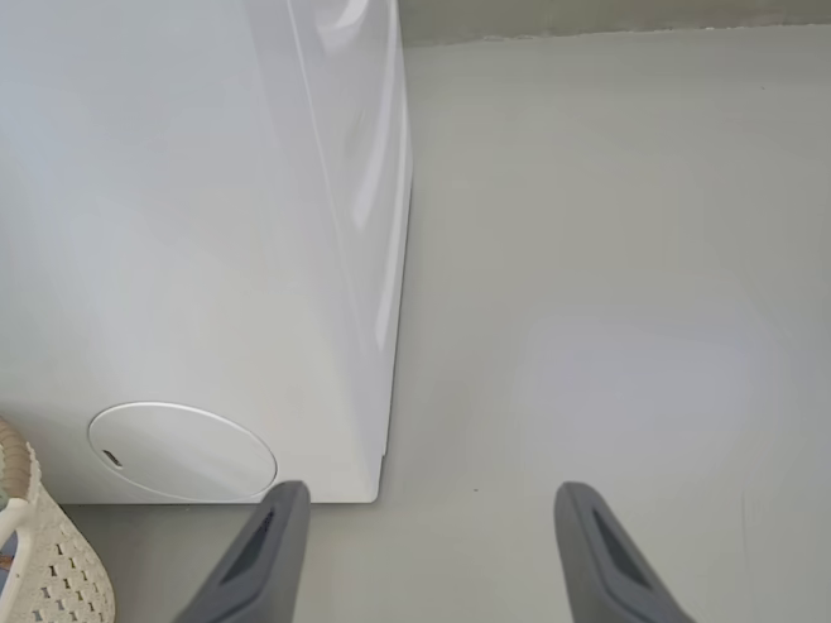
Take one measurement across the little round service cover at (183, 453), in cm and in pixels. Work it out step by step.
Real size ≈ 10.0 cm
Edges: (97, 453), (272, 453)
Size in pixels = 272 - 97 = 175 px
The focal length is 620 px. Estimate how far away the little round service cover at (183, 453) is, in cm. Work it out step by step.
Distance from the camera = focal length · real size / size in pixels = 620 · 10.0 / 175 = 35.4 cm
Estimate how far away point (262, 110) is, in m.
0.187
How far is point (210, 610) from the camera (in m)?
0.077
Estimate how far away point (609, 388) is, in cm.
44.2
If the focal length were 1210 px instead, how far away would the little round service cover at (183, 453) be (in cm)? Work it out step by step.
Distance from the camera = focal length · real size / size in pixels = 1210 · 10.0 / 175 = 69.1 cm
